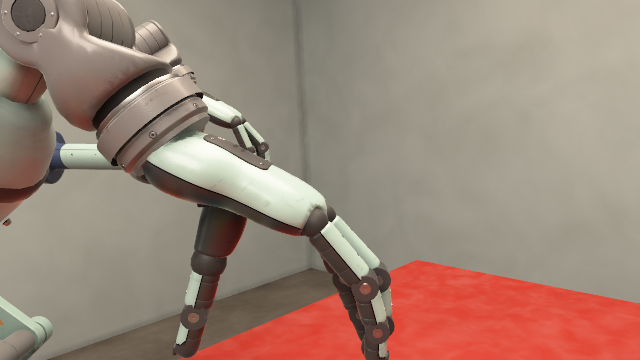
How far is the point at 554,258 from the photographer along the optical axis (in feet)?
7.612

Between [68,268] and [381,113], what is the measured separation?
189.6 cm

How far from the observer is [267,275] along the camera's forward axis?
10.792 ft

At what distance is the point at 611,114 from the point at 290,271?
2193 mm

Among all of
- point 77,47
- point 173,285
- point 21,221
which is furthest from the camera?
point 173,285

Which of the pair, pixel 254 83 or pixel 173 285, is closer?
pixel 173 285

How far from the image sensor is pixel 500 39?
2373 millimetres

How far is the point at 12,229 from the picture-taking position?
2221mm

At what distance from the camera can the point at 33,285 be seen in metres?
2.293

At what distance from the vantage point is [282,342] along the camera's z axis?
2.376ft

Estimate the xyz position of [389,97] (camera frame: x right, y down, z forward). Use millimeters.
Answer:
(412, -489, 2886)

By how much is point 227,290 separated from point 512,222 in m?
1.738

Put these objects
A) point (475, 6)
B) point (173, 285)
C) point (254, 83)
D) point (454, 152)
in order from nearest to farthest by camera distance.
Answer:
point (475, 6) → point (454, 152) → point (173, 285) → point (254, 83)

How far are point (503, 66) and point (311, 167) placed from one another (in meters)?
1.503

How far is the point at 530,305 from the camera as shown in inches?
31.89

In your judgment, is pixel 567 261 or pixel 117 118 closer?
pixel 117 118

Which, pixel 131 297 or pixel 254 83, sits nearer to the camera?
pixel 131 297

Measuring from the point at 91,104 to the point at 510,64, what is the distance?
7.882 ft

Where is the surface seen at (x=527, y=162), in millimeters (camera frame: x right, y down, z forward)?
(1004, -85, 2354)

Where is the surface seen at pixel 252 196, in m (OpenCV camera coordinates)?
(-0.036, 0.009, 0.259)

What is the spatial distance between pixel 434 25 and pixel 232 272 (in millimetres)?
1897

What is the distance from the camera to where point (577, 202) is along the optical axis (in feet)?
7.269

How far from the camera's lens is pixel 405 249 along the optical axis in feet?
9.653
